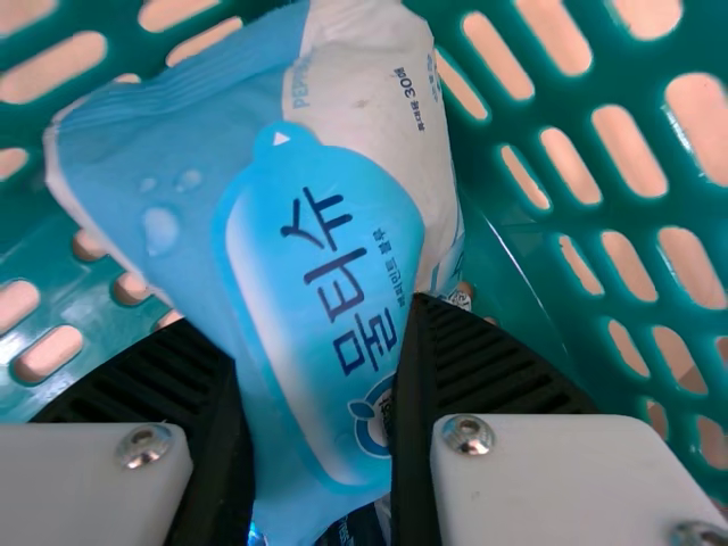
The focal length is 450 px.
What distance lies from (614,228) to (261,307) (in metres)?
0.096

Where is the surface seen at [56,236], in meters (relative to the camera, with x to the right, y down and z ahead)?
(-0.092, -0.009, 0.131)

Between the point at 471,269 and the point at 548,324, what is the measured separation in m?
0.040

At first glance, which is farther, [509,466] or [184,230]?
[184,230]

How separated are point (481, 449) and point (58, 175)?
0.298 feet

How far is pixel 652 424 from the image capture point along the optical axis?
0.155 meters

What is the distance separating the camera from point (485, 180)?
14.9cm

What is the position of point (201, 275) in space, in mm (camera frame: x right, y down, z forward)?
(-32, 2, 87)

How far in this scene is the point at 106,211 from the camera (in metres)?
0.086

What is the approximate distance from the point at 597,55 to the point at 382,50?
1.81 inches

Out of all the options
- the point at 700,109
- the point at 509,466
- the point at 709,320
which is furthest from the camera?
the point at 709,320

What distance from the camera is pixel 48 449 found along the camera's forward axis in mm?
66

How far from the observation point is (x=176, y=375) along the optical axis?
0.088 meters

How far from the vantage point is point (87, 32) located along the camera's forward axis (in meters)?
0.086

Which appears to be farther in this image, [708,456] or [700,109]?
[708,456]

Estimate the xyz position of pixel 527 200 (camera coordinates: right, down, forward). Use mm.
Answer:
(52, -21, 142)

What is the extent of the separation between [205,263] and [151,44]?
0.055m

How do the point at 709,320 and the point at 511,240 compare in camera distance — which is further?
the point at 511,240

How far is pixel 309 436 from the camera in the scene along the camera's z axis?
97 mm

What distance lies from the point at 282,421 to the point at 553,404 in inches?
2.15

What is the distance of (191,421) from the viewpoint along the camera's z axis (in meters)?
0.077

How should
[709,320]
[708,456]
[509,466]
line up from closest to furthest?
[509,466], [709,320], [708,456]

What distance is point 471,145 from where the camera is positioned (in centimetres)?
14.3
